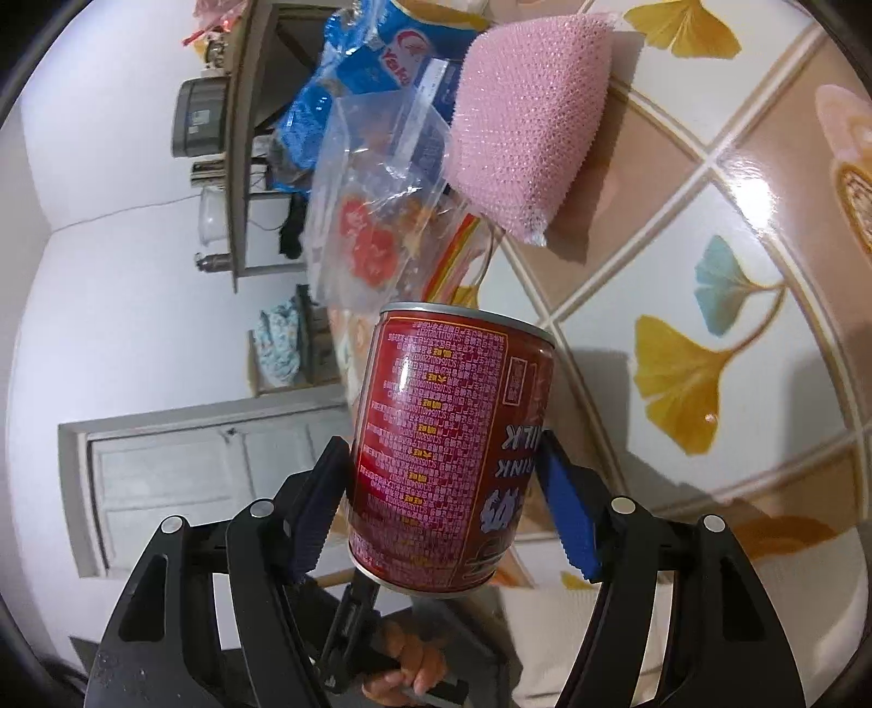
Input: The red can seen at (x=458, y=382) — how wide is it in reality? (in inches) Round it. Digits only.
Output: 2
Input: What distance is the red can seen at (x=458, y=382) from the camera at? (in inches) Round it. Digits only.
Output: 4
